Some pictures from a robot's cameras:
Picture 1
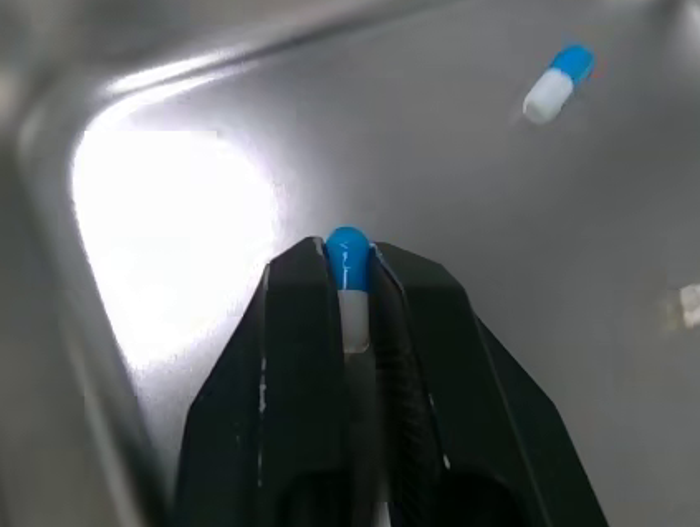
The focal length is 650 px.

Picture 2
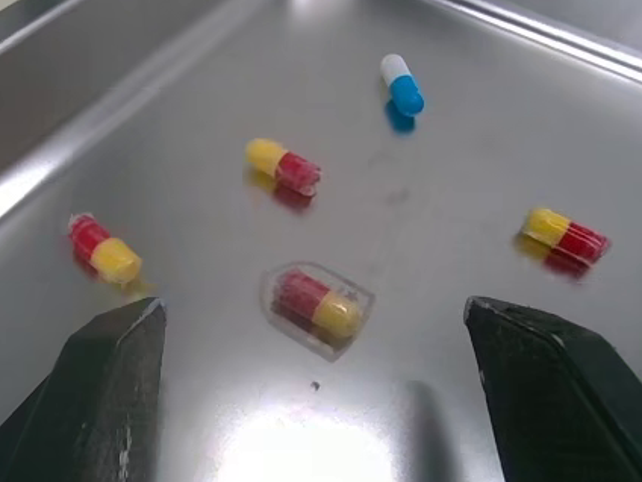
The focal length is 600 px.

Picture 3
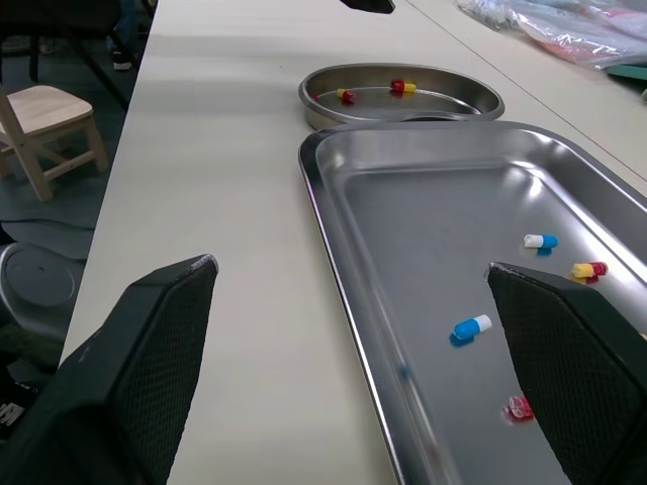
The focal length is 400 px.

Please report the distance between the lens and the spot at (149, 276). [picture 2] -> That's 12.8 cm.
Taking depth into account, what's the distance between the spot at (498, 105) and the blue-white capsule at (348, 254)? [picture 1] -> Approximately 6.3 cm.
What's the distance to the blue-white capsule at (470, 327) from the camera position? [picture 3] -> The blue-white capsule at (470, 327) sits about 18.3 cm away.
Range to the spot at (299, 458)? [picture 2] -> I'd estimate 10.7 cm.
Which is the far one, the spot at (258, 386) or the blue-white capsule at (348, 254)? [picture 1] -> It's the blue-white capsule at (348, 254).
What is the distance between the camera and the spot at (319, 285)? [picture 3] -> About 20.3 cm.
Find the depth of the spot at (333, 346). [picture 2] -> About 12.3 cm from the camera.
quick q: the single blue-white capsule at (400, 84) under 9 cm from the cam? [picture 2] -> no
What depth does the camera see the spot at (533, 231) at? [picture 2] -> It's 14.6 cm away.
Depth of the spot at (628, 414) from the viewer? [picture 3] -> The depth is 5.7 cm.
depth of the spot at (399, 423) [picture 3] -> About 13.6 cm from the camera.
